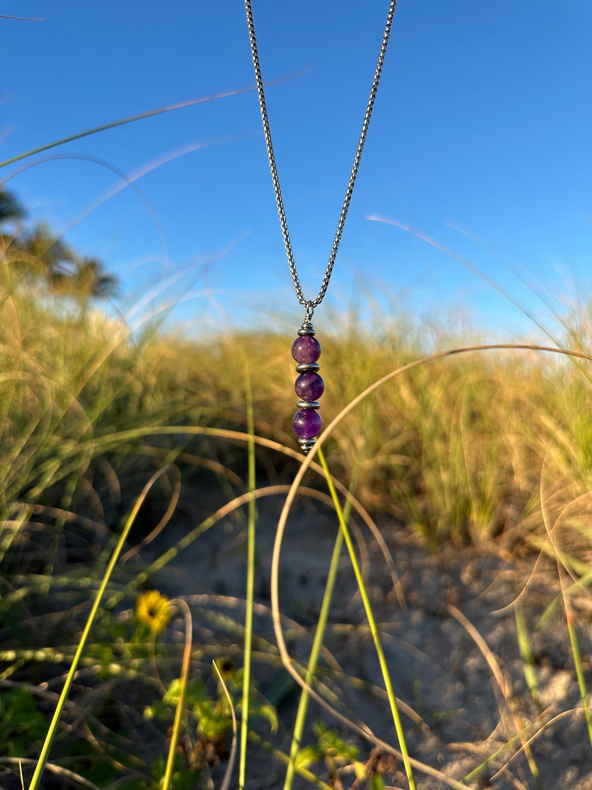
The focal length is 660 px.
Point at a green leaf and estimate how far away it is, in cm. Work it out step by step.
Pixel: (334, 744)
Endpoints: (314, 727), (354, 759)
Size in the image = sqrt((354 - 314)^2 + (759 - 727)^2) = 51 px
True size ≈ 3.3 cm
Distance from the camera = focal length * true size / size in the image = 660 * 3.3 / 51 = 42.7 cm
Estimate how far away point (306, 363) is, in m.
0.39
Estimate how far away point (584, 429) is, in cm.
57.5
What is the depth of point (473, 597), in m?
0.62
